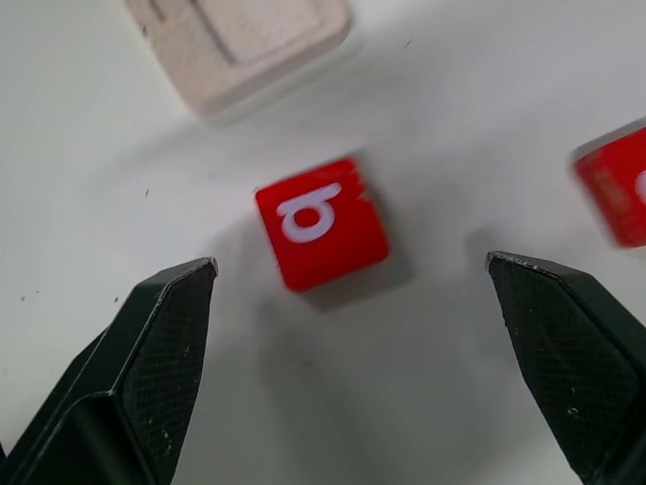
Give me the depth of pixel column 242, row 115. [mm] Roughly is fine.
128 mm
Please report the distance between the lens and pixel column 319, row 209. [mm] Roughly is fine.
110 mm
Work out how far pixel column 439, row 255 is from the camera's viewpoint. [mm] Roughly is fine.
119 mm
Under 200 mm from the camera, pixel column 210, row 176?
yep
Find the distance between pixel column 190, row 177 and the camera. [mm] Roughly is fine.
127 mm
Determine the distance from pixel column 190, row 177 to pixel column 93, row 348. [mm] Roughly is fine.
74 mm
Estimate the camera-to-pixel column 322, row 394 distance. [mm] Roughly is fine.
112 mm
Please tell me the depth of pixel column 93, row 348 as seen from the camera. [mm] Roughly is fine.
63 mm
